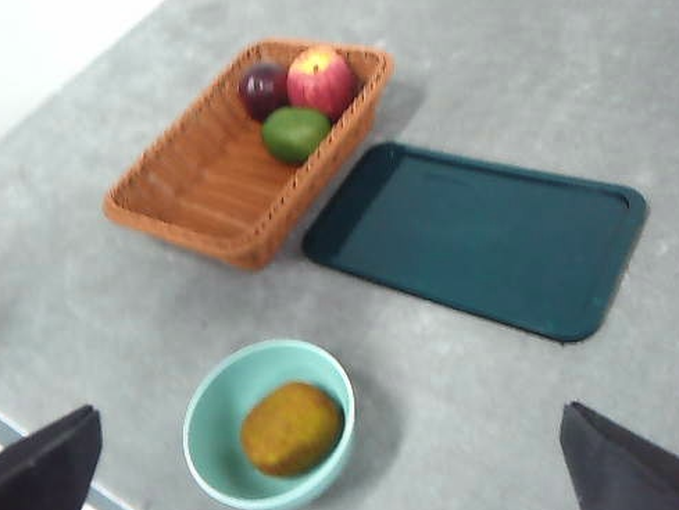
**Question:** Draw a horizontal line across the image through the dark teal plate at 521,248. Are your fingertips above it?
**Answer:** No

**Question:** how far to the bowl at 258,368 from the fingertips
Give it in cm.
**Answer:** Approximately 35.2cm

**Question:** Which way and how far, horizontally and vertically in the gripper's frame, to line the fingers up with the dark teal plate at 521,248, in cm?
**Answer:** 15.9cm to the right and 9.7cm down

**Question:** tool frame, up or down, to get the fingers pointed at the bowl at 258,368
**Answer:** Down

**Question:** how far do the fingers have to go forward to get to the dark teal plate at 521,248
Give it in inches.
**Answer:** Approximately 15.4in

